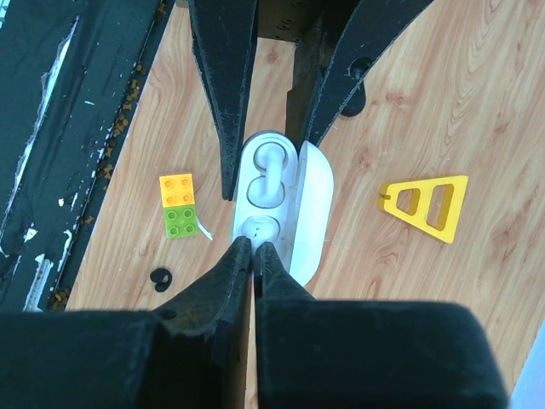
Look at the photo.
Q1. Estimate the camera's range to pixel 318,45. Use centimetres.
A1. 13.9 centimetres

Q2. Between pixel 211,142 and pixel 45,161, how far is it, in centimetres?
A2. 16.7 centimetres

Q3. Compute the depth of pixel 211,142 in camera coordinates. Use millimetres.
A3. 405 millimetres

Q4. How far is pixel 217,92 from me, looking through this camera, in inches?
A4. 5.1 inches

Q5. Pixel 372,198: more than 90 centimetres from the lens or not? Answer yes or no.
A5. no

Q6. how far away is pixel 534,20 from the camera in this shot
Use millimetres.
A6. 509 millimetres

